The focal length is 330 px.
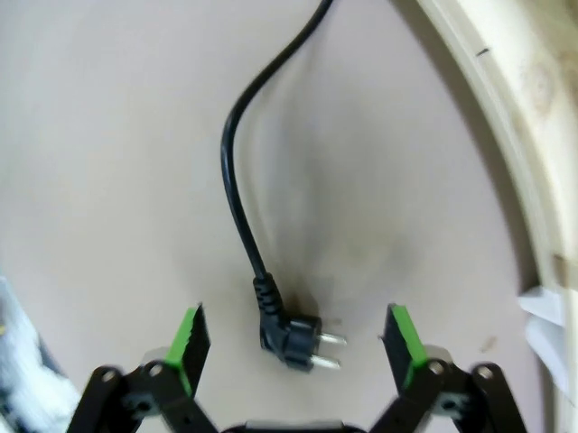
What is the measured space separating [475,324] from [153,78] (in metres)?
0.286

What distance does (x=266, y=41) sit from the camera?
0.183 m

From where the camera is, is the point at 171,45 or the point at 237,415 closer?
the point at 171,45

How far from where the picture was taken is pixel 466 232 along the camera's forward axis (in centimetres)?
19.6

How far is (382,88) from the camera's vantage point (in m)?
0.184

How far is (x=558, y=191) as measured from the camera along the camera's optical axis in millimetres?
118

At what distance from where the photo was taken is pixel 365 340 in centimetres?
21.4

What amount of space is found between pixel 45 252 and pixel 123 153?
11.6 cm

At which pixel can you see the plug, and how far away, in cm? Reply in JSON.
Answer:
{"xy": [291, 339], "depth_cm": 18.7}

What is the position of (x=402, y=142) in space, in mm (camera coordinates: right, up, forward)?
(69, 50, 189)

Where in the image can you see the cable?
(232, 170)

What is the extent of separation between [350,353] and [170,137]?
0.626 feet

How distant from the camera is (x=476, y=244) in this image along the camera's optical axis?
0.197 m

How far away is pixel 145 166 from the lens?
0.202 meters

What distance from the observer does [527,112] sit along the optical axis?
114mm

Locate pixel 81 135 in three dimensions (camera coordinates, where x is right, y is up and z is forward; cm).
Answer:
(-15.3, 6.5, 20.1)

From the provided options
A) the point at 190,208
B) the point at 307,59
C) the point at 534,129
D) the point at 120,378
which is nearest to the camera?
the point at 120,378

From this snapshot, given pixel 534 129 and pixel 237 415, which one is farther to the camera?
pixel 237 415

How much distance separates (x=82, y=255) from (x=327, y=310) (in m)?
0.187
